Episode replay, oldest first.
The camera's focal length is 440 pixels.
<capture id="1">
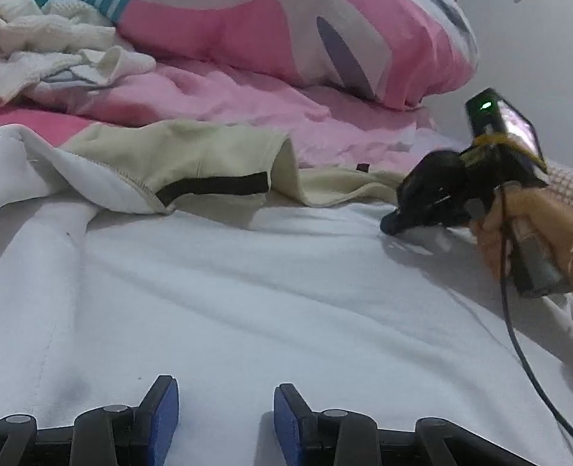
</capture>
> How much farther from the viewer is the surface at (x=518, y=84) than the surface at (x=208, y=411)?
1.552 metres.
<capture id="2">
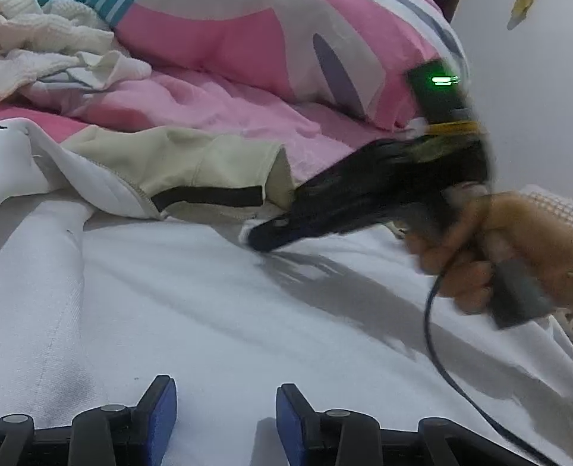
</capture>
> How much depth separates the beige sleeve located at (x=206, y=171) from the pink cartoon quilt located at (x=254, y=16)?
0.296 metres.
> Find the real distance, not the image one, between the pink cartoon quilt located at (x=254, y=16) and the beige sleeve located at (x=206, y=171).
0.417 metres.
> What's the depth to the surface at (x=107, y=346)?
0.153 metres.
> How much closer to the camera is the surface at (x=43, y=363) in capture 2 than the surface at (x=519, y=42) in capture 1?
1.564 metres.
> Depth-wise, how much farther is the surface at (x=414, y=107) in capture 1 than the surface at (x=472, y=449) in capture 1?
0.780 metres.
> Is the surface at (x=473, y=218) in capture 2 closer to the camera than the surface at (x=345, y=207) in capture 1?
Yes.
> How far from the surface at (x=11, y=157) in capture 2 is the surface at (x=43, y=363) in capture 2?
0.093 metres.
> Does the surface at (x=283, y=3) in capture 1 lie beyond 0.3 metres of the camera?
Yes.
